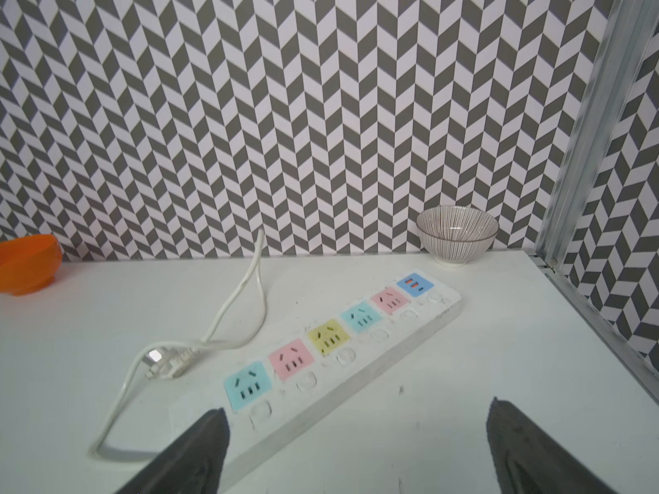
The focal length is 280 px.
The 3D distance between point (267, 393) and point (430, 444) comes to 5.6 inches.
From the lens, point (232, 29) is about 13.8 inches away.
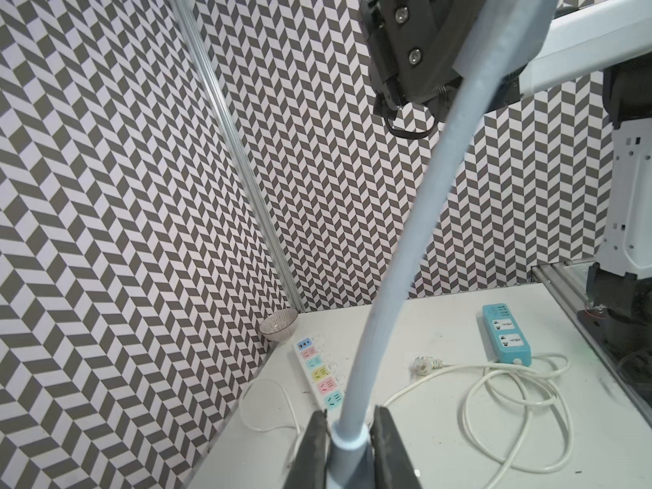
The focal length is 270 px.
The 3D distance between point (213, 115) and point (190, 386) comes to 24.1 inches.
From the lens, point (213, 115) is about 28.8 inches away.
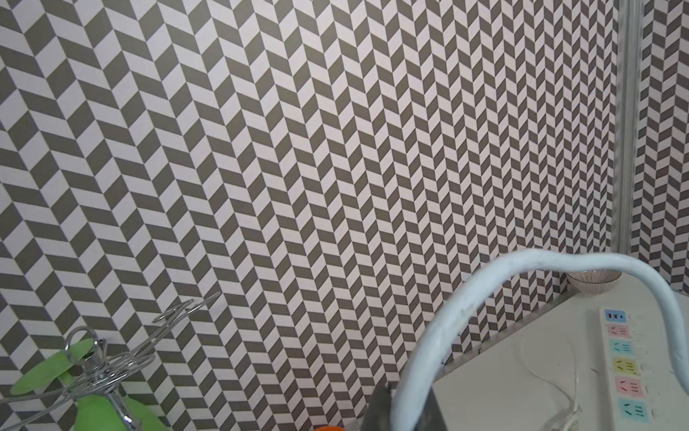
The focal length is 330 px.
The 3D distance between point (657, 236) and point (239, 111) comes to 36.0 inches.
From the lens, point (623, 371) is about 20.2 inches away.
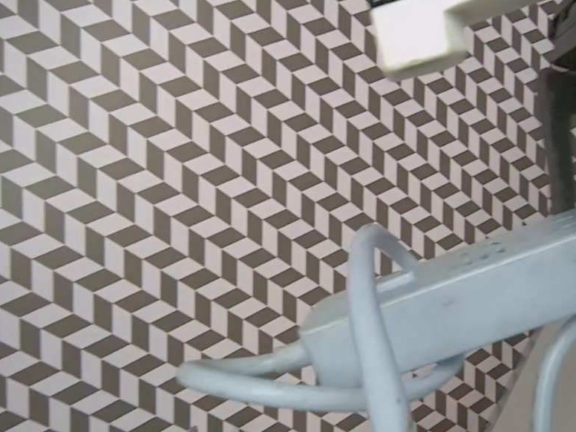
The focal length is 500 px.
The 3D distance between point (260, 76) and point (506, 273) comes to 17.7 inches.
From the lens, point (254, 428) is about 23.4 inches away.
